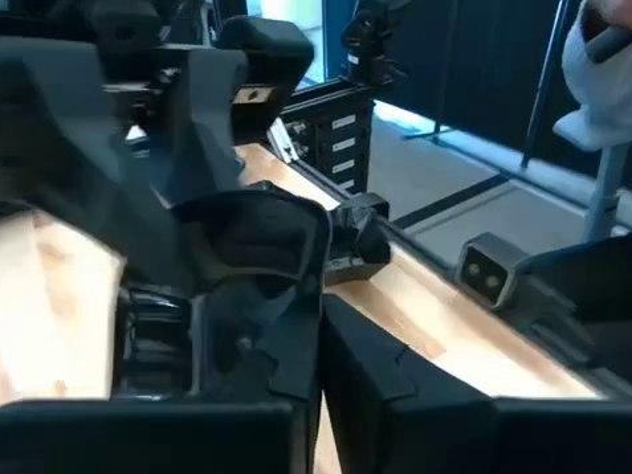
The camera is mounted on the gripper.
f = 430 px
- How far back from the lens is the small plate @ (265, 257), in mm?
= 124
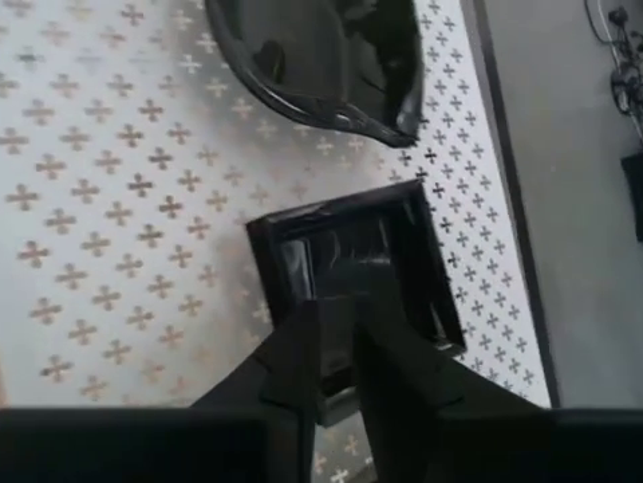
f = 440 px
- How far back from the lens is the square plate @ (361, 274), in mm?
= 150
